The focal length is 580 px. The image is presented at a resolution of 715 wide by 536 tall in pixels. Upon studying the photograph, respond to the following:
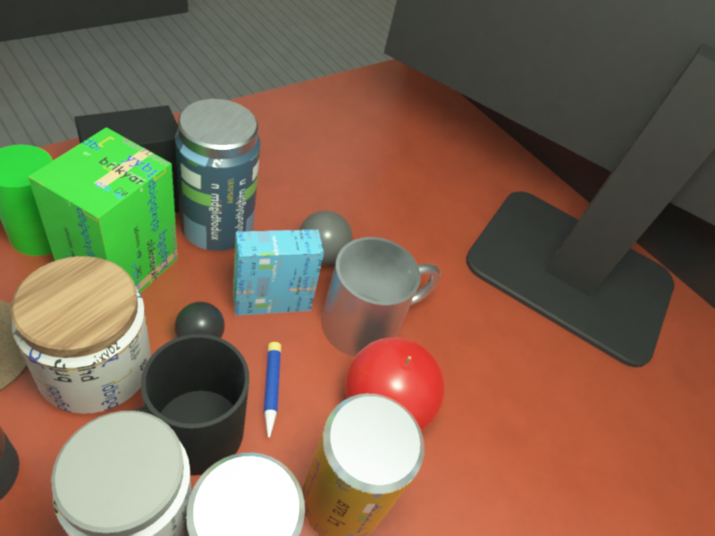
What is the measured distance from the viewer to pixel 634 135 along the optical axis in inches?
21.10

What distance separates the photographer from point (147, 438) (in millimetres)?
319

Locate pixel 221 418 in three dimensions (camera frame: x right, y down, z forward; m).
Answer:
(-0.092, 0.101, 0.390)

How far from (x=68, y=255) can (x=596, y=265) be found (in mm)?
513

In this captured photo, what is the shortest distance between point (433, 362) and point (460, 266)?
0.636 ft

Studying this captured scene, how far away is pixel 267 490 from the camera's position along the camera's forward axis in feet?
1.096

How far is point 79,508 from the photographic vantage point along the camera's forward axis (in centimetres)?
29.1

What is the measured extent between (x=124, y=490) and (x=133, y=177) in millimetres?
254

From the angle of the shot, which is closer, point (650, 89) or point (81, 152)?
point (81, 152)

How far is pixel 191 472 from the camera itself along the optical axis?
443mm

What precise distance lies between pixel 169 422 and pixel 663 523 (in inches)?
16.62

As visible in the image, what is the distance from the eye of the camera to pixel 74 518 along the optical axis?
288 mm

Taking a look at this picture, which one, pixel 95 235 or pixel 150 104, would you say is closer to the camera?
pixel 95 235

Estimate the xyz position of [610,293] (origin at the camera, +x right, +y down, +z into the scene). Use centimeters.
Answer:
(28.4, 2.9, 65.0)

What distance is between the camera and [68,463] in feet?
0.994

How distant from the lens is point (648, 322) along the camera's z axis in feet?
2.077

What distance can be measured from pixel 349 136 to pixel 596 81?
321 millimetres

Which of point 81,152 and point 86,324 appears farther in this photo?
point 81,152

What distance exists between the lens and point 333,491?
1.214 feet

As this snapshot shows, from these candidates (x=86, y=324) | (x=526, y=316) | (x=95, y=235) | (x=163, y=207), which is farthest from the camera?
(x=526, y=316)

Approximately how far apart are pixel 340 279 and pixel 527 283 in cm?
24.8

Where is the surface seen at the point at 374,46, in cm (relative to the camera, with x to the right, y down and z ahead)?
(7.1, -90.7, 237.8)

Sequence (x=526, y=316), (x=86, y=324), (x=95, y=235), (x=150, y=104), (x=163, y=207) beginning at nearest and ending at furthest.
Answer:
1. (x=86, y=324)
2. (x=95, y=235)
3. (x=163, y=207)
4. (x=526, y=316)
5. (x=150, y=104)
